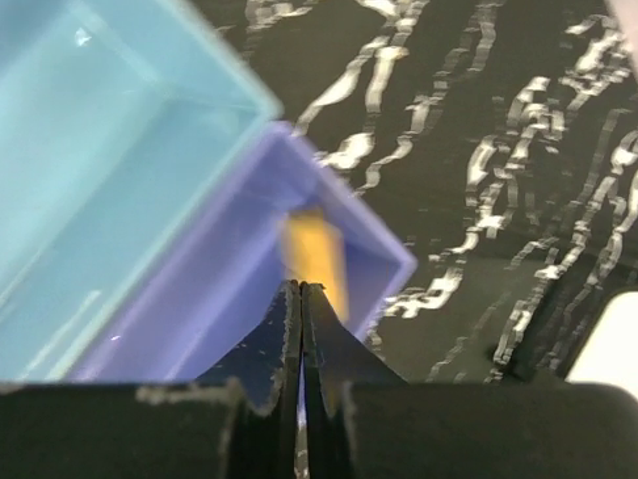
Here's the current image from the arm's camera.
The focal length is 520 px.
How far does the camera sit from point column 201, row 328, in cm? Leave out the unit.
21.6
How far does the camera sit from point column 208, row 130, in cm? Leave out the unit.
15.4
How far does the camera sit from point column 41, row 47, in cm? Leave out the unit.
15.7
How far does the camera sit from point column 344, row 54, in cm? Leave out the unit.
22.1
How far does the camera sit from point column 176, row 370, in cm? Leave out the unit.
21.5
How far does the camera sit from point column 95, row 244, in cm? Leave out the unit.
15.7
